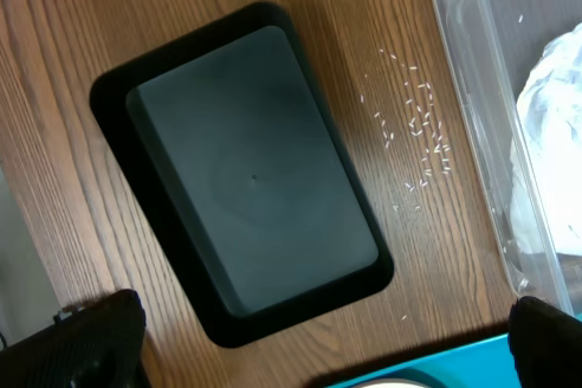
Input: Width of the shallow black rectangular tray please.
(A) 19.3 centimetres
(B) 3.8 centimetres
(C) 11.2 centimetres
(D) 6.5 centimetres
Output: (A) 19.3 centimetres
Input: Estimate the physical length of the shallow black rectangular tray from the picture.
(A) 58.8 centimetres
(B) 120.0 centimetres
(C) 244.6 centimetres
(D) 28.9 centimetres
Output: (D) 28.9 centimetres
